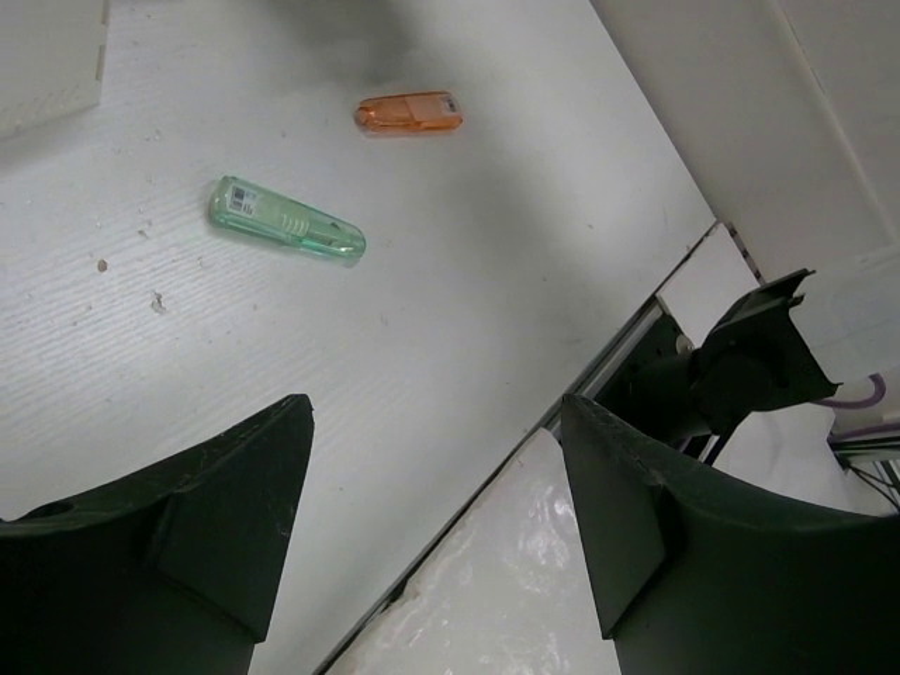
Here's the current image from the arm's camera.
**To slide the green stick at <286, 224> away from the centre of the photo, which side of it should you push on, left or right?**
right

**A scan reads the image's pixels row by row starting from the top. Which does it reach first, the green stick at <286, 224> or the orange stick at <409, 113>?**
the orange stick

